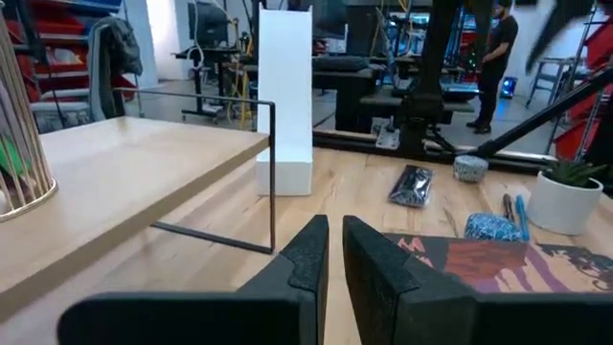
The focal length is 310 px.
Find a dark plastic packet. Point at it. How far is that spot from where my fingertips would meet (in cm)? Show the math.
Where the fingertips would meet: pixel (337, 229), depth ~ 11.0 cm
Dark plastic packet: pixel (409, 195), depth ~ 52.7 cm
Forward = object depth - fingertip depth = 52.7 - 11.0 = 41.7 cm
Right of the fingertips ~ 16.1 cm
Down from the fingertips ~ 1.4 cm
Distance = sqrt(forward**2 + right**2 + down**2) = sqrt(41.7**2 + 16.1**2 + 1.4**2) = 44.7 cm
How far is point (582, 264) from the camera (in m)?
0.305
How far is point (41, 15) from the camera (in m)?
2.867
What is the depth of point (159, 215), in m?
0.185
